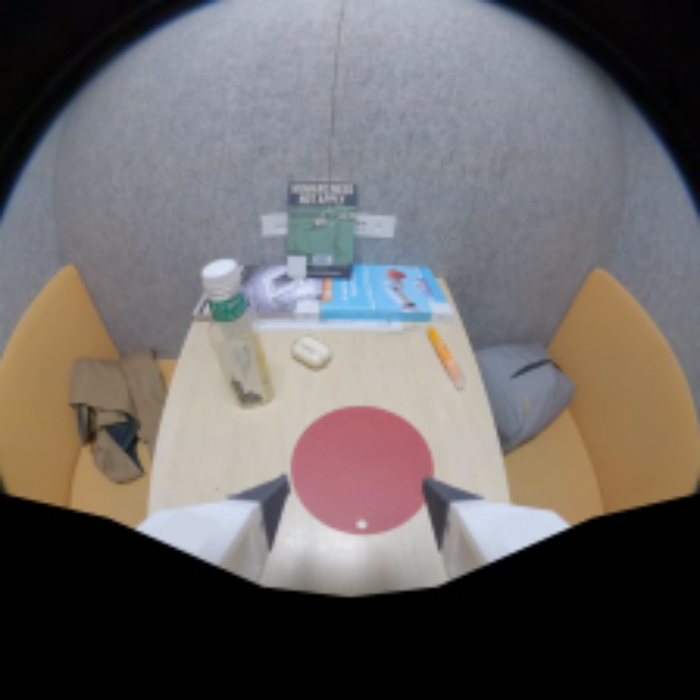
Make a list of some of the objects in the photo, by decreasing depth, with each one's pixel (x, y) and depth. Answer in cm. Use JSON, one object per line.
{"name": "gray bag", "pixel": [523, 385], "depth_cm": 56.2}
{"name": "blue book", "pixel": [373, 292], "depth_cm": 53.6}
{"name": "dark green book", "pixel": [320, 214], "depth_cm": 49.5}
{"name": "orange marker", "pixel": [435, 339], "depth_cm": 45.8}
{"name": "red round mat", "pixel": [357, 470], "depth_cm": 30.3}
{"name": "clear plastic bottle", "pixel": [235, 345], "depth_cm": 27.5}

